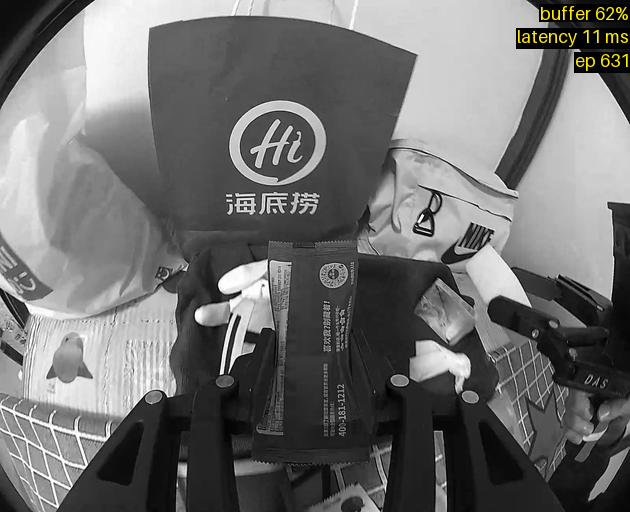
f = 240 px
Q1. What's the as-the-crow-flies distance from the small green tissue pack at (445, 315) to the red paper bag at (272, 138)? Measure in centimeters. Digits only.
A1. 27.1

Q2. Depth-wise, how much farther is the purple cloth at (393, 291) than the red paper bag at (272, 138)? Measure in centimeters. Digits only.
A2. 12.7

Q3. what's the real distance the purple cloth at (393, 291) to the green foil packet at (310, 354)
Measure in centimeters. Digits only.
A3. 22.4

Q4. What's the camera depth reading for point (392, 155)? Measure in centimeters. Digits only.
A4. 27.8

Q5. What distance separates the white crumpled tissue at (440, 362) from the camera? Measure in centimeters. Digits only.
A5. 24.2

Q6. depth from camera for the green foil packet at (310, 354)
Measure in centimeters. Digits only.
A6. 11.4

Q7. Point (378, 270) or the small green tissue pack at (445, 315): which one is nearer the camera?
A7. small green tissue pack at (445, 315)

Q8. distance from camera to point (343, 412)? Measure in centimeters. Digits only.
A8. 9.6

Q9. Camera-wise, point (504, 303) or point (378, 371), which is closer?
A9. point (378, 371)

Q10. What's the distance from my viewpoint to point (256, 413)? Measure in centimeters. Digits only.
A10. 7.3

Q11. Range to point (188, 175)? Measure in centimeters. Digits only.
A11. 19.1

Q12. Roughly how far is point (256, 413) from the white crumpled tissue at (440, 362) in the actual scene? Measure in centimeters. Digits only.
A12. 24.7

